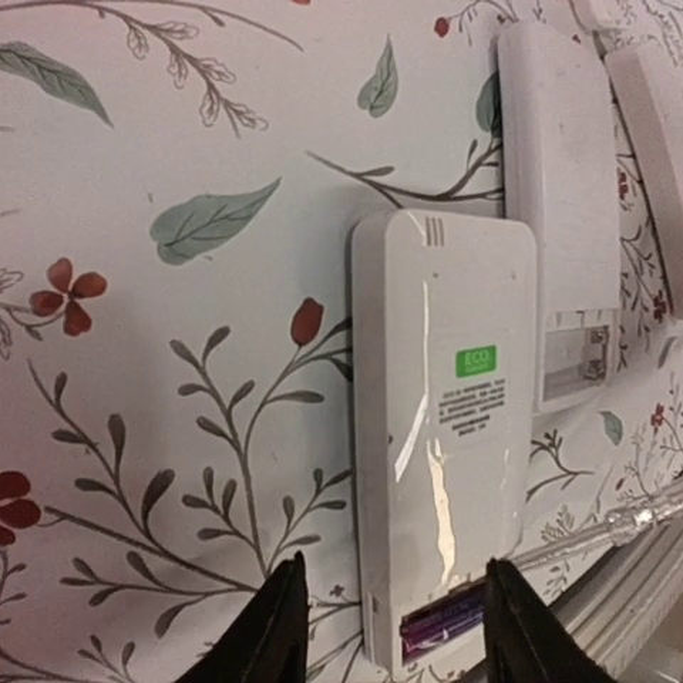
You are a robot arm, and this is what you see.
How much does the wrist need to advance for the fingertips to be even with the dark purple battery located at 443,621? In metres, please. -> 0.018 metres along the approach axis.
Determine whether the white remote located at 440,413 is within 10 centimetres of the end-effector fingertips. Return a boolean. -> True
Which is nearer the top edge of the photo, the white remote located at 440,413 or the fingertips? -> The white remote located at 440,413 is closer to the top edge than the fingertips.
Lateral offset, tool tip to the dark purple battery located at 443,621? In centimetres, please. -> Something like 1.4 centimetres to the right.
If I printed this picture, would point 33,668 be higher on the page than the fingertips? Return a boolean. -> False.
